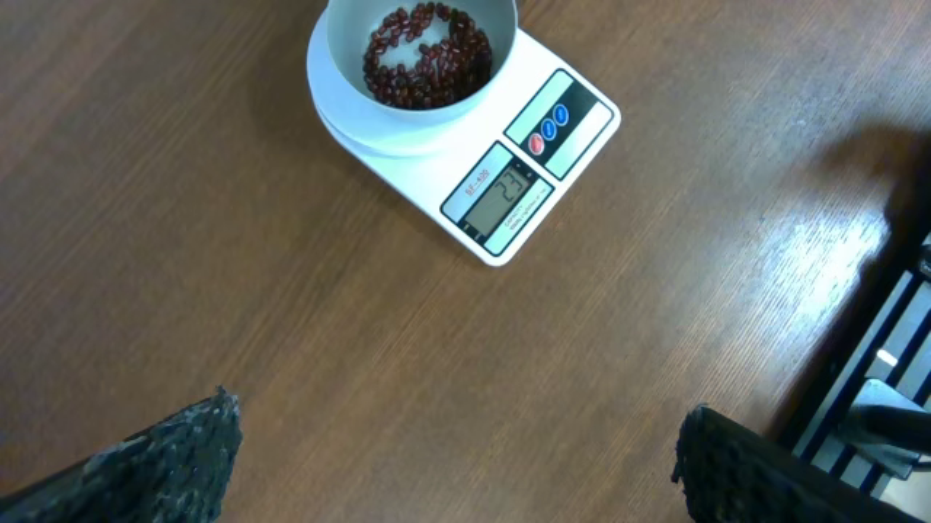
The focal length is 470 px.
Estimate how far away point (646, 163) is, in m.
0.36
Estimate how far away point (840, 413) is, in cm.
31.0
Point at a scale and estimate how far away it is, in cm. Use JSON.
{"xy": [486, 167], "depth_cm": 34.2}
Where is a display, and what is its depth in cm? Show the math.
Location: (509, 188)
Opposite edges: (475, 227), (520, 174)
Apparent span = √((520 − 475)² + (227 − 174)²) = 70 px
Real span ≈ 5.1 cm
Depth = focal length × real span ÷ apparent span = 470 × 5.1 ÷ 70 = 34.2 cm
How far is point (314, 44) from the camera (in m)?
0.34
